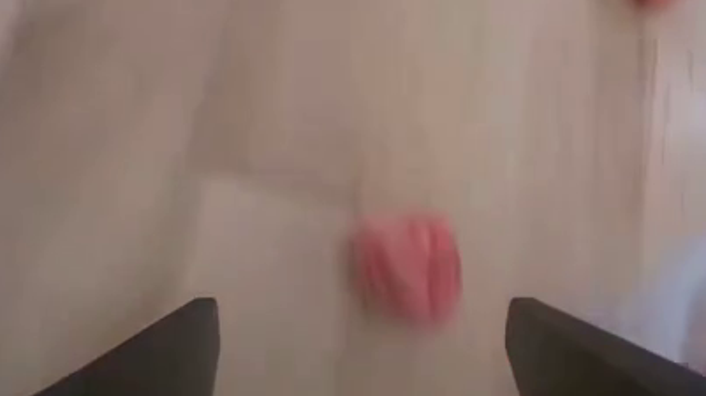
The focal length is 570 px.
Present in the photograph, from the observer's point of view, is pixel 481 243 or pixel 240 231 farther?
pixel 481 243

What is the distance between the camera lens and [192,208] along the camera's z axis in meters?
0.135

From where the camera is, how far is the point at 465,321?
0.155 meters

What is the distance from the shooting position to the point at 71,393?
6.4 cm

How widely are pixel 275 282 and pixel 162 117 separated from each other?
0.049 metres

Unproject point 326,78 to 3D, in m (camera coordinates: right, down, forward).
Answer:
(-0.007, -0.033, 0.157)

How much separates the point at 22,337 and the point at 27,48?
0.219ft

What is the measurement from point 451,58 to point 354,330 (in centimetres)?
8.6

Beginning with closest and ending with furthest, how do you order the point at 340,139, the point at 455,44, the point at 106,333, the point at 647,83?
the point at 106,333
the point at 340,139
the point at 455,44
the point at 647,83

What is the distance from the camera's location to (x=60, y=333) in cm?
11.8

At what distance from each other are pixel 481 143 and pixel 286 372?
87mm

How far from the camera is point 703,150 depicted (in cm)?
20.4

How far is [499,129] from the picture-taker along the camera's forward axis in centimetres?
17.5

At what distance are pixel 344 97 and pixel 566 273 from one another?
8.3cm

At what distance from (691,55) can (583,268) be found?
0.098m

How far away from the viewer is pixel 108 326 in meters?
0.122

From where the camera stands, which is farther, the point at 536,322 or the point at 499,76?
the point at 499,76

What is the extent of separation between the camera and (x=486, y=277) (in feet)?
0.527

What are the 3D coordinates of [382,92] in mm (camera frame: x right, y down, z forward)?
(8, -30, 163)

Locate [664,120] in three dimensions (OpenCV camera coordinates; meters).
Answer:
(0.106, -0.026, 0.201)

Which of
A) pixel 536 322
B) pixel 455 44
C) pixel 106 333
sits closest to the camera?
pixel 536 322

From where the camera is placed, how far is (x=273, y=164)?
146mm

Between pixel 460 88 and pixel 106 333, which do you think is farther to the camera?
pixel 460 88
